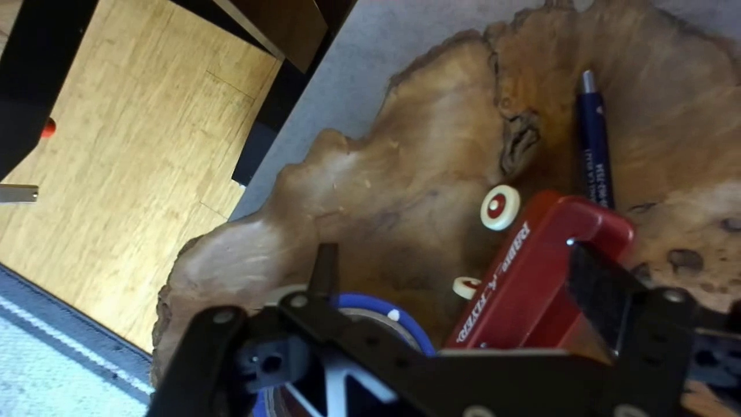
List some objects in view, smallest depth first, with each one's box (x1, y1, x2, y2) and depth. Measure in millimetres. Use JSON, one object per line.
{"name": "red toy wagon", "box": [445, 186, 634, 349], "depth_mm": 183}
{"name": "blue pen", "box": [577, 70, 615, 209], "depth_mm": 192}
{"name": "wooden burl slab", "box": [152, 0, 741, 384], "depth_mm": 196}
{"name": "blue rug", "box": [0, 265, 153, 417], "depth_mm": 1228}

